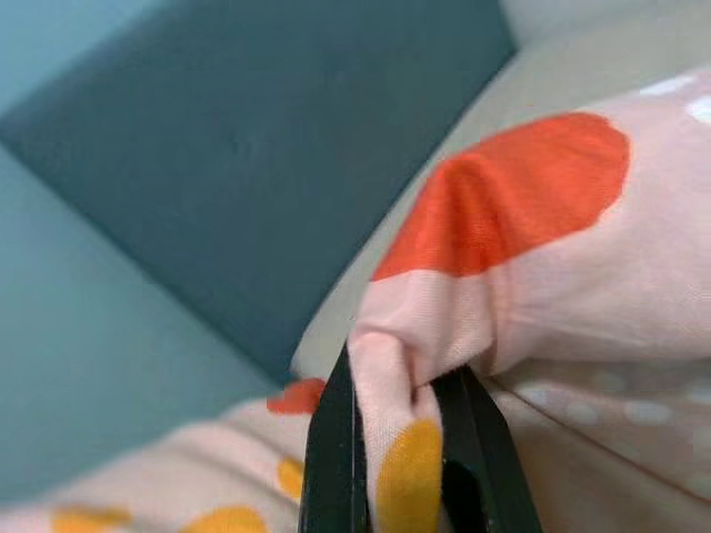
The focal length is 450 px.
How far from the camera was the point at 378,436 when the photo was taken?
6.6 cm

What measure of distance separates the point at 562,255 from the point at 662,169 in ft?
0.068

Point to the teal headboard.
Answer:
(279, 144)

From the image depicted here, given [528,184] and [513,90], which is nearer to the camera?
[528,184]

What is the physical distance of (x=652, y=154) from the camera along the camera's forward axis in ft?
0.241

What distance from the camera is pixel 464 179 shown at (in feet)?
0.263

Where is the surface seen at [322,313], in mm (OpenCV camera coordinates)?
(-56, 89, 768)

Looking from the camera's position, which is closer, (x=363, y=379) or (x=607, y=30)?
(x=363, y=379)

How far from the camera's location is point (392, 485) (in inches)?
2.48

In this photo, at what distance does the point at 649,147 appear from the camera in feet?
0.245

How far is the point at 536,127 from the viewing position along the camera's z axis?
92 mm

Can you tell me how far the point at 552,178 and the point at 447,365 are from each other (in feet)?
0.122

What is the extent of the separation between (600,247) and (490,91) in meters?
0.931

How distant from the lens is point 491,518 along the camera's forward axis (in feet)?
0.250

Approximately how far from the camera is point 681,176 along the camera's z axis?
0.070 m

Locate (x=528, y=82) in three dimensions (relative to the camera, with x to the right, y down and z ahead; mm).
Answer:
(328, -340, 854)

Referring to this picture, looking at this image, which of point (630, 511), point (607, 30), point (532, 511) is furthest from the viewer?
point (607, 30)

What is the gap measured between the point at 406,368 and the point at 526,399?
0.059 meters
